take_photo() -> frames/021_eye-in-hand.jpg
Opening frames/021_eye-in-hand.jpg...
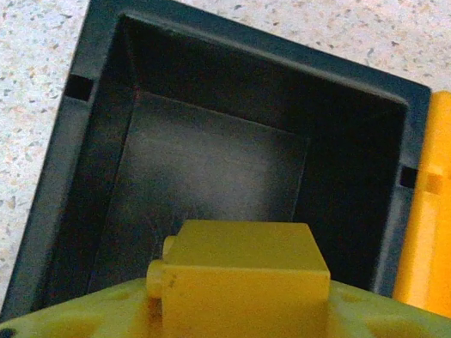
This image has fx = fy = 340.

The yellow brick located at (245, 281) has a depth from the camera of 8 cm.
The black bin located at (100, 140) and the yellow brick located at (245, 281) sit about 8 cm from each other.
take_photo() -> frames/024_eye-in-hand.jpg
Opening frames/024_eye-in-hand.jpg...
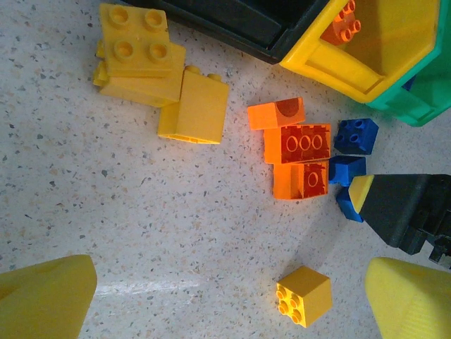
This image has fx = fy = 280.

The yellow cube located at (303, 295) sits 24 cm from the camera.
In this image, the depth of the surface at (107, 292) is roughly 17 cm.
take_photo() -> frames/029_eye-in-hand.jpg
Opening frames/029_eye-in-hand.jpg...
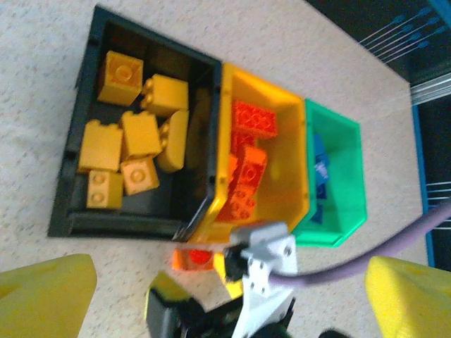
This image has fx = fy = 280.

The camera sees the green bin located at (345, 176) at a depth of 40 cm.
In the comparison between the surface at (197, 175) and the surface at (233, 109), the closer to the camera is the surface at (197, 175).
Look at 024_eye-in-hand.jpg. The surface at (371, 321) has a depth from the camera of 37 cm.
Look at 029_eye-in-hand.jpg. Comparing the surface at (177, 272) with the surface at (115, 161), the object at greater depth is the surface at (177, 272).
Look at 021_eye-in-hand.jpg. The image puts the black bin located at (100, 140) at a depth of 12 cm.
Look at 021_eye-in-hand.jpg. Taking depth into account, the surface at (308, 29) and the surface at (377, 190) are 12 cm apart.
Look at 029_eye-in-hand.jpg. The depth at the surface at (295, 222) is 31 cm.
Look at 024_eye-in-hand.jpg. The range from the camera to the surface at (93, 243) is 17 cm.
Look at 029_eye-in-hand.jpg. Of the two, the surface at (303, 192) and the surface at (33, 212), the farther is the surface at (303, 192).
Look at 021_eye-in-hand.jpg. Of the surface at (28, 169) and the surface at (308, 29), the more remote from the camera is the surface at (308, 29).
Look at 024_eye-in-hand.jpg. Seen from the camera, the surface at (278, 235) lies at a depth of 25 cm.
